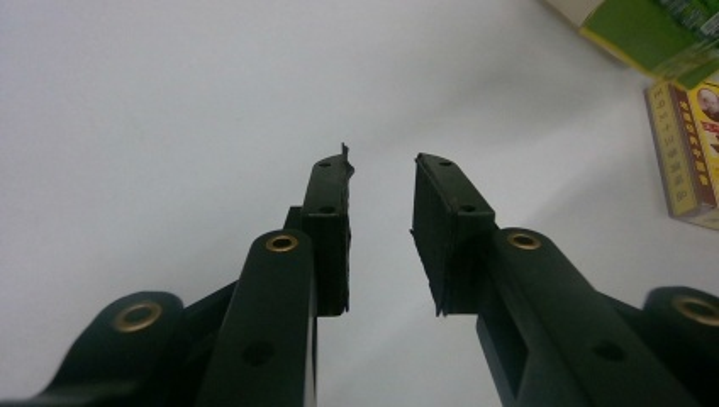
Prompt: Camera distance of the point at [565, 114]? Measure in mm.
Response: 281

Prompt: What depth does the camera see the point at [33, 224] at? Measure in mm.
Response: 185

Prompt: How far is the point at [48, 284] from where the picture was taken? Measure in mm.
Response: 174

